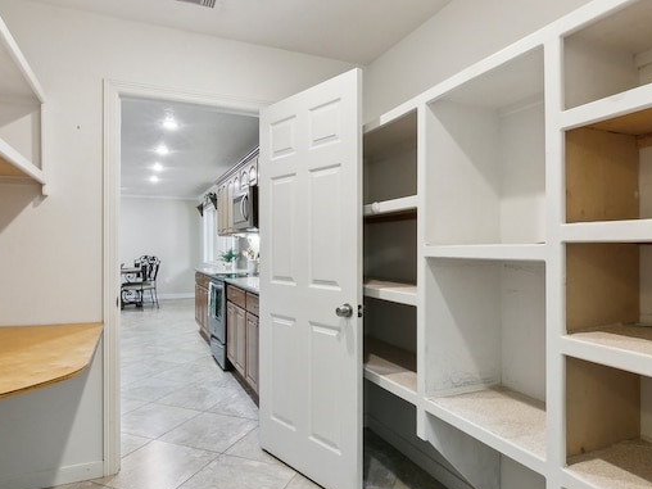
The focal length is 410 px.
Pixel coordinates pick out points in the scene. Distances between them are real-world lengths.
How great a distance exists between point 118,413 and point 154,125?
311 cm

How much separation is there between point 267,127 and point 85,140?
1027 mm

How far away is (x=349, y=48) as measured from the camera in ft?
8.84

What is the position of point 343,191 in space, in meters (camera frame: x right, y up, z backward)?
(0.09, 0.26, -2.06)

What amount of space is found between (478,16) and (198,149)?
423cm

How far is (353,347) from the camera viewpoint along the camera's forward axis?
2005 millimetres

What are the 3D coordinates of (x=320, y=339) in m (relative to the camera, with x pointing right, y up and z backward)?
(-0.03, -0.50, -2.18)

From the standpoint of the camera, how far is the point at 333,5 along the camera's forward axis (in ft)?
7.27

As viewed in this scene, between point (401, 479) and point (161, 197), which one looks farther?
point (161, 197)

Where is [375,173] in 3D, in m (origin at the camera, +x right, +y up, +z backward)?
(0.34, 0.49, -2.85)

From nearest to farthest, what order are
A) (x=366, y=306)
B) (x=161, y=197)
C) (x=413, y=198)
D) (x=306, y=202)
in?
(x=413, y=198) < (x=306, y=202) < (x=366, y=306) < (x=161, y=197)

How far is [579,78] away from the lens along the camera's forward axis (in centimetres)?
123

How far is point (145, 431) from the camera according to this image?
2.84 metres

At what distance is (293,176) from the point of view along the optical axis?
2.33 metres

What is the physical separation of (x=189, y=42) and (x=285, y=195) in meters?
1.12

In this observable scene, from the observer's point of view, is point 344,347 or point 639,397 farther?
point 344,347

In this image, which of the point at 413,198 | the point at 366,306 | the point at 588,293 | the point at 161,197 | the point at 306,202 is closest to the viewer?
the point at 588,293

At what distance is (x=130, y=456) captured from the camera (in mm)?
2489

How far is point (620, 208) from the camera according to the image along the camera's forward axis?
4.22 ft

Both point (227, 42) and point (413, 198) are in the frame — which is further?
point (227, 42)

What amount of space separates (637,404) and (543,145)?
97cm

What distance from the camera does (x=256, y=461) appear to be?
96.4 inches

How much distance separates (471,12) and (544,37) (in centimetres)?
99
